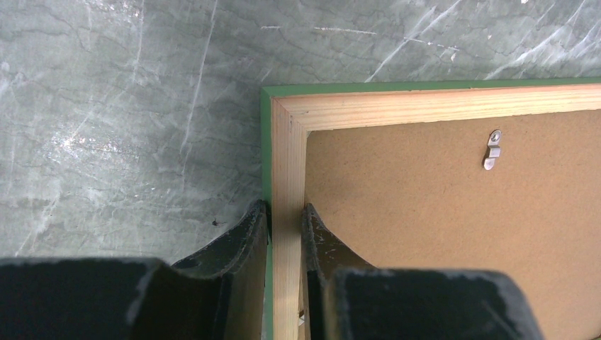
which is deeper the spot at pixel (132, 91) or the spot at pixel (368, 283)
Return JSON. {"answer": "spot at pixel (132, 91)"}
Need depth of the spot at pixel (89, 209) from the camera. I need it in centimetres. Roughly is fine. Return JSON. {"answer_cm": 13}
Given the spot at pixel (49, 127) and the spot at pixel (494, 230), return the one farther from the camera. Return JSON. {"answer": "spot at pixel (494, 230)"}
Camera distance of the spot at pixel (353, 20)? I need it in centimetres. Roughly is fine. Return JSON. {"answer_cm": 13}
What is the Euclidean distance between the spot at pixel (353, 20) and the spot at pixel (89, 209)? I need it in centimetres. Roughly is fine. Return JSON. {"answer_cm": 14}
